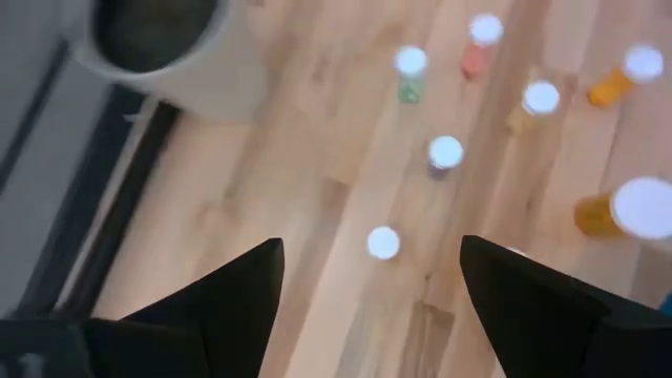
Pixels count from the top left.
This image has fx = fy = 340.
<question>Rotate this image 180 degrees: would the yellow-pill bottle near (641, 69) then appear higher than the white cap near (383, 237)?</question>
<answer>no</answer>
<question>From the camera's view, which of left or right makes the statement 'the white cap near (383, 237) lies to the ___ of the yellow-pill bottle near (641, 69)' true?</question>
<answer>left</answer>
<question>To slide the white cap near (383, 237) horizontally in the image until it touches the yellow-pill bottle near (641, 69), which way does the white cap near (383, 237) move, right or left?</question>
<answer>right</answer>
